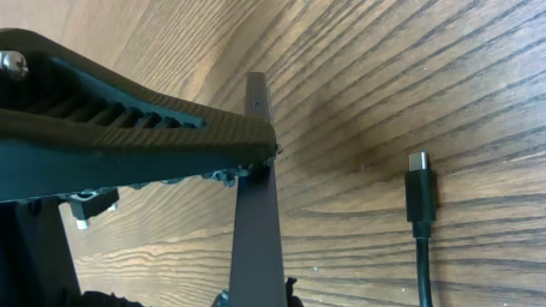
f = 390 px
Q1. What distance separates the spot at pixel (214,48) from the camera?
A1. Approximately 272 millimeters

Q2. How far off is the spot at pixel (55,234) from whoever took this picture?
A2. Approximately 129 millimeters

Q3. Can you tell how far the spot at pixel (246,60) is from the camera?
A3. Approximately 242 millimeters

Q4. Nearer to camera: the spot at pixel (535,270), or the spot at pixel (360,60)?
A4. The spot at pixel (535,270)

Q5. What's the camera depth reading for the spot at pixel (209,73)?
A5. Approximately 279 millimeters

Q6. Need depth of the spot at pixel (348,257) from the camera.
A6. Approximately 187 millimeters

